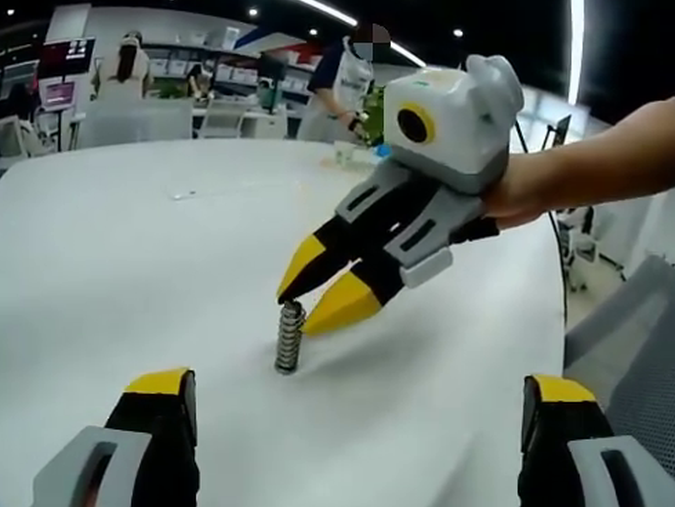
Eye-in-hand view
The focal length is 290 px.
* **farther object (the spot at pixel (271, 79) | the spot at pixel (568, 340)):** The spot at pixel (271, 79)
* **the spot at pixel (453, 79) range from camera:** 5.2 inches
* **the spot at pixel (590, 293) vs the spot at pixel (583, 409) farther:** The spot at pixel (590, 293)
* **the spot at pixel (304, 195) compared to the spot at pixel (598, 332), nearer:** The spot at pixel (598, 332)
